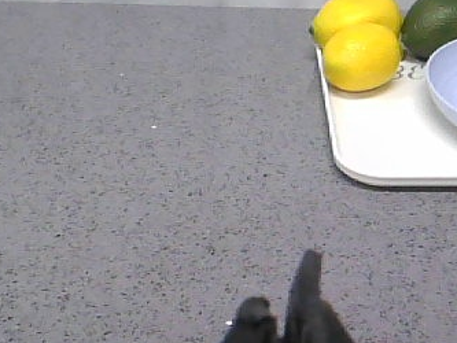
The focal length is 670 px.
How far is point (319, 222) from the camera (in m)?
0.438
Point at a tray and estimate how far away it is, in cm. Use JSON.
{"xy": [391, 136], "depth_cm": 53.1}
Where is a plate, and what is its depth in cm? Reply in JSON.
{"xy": [454, 67], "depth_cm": 60.7}
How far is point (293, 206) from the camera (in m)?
0.453
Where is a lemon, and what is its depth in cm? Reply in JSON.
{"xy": [364, 54], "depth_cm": 56.0}
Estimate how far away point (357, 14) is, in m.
0.604
